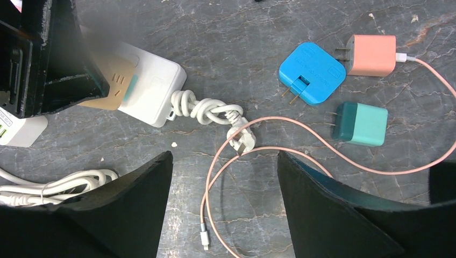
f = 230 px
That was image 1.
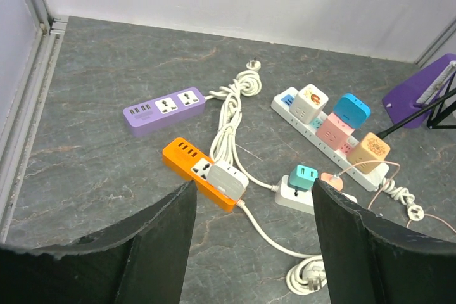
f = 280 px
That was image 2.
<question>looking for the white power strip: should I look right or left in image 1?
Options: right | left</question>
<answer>left</answer>
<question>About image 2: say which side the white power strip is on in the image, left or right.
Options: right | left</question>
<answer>right</answer>
